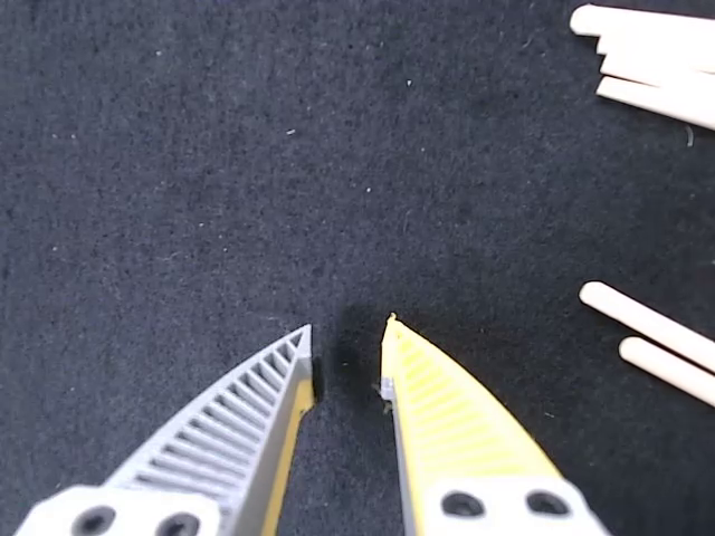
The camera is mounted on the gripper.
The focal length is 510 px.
does the spot at [80, 328] sit further than 19 centimetres away from the lens
Answer yes or no.
no
distance from camera to the spot at [416, 348]?
about 11.0 centimetres
How far off is the spot at [522, 475] from whoever took this picture?
about 7.9 centimetres
How far off is the spot at [230, 518] from whoever took this picture?
about 7.1 centimetres
How far back from the lens is the spot at [358, 143]?
about 12.3 centimetres
The spot at [416, 348] to the spot at [65, 76], how far?
about 11.6 centimetres
How far away from the viewer does the spot at [620, 433] sit?
about 11.5 centimetres
Depth to the spot at [65, 76], please.
about 13.6 centimetres
